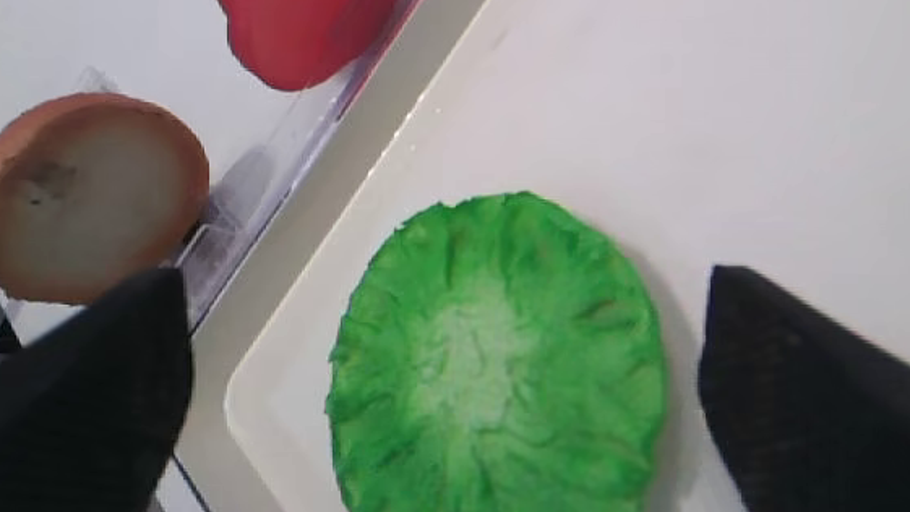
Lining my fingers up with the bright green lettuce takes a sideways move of 17 mm right.
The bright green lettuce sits 243 mm from the camera.
